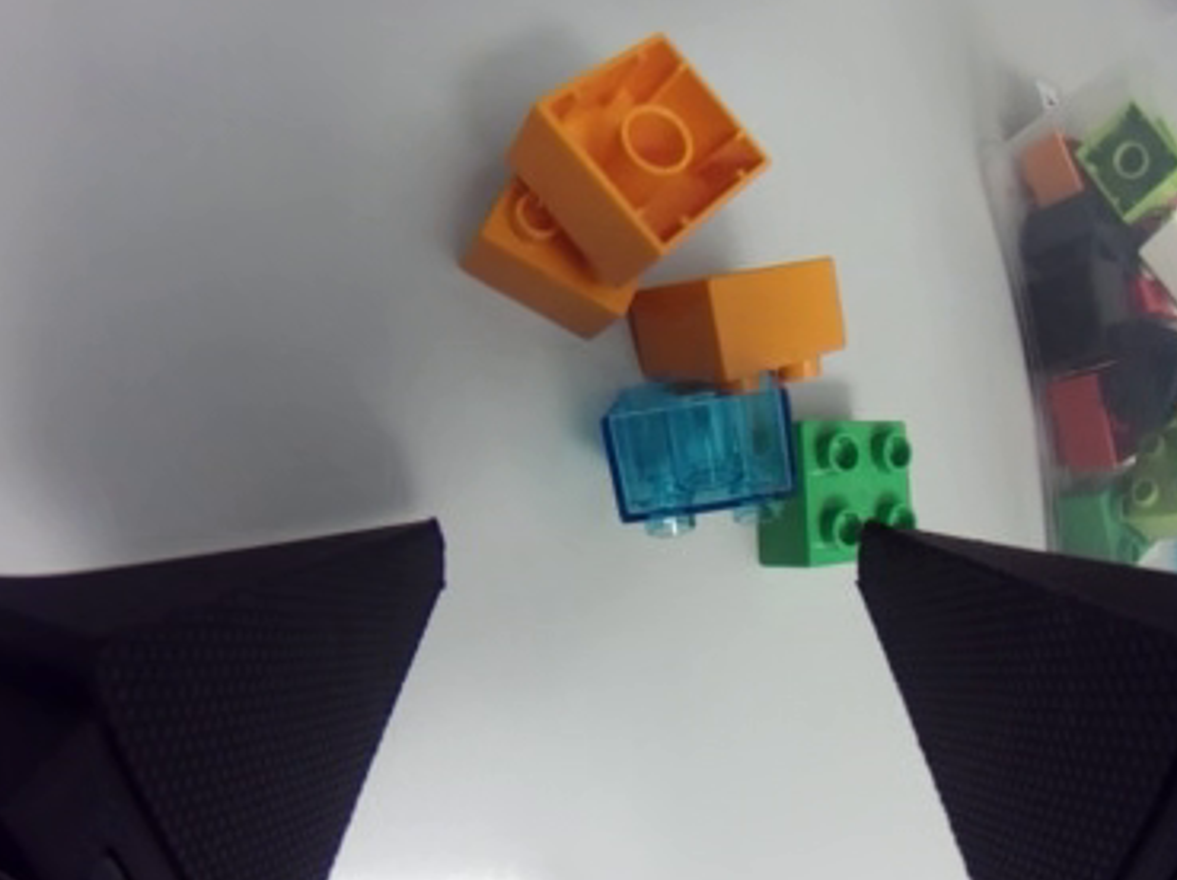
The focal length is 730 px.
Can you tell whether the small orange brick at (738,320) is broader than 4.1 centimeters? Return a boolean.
False
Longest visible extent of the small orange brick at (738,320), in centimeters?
4.3
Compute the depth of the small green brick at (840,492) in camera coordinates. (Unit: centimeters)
15.2
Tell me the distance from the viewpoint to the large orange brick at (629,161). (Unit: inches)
4.5
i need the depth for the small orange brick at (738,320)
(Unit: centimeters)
13.2
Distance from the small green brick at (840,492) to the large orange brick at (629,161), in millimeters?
84
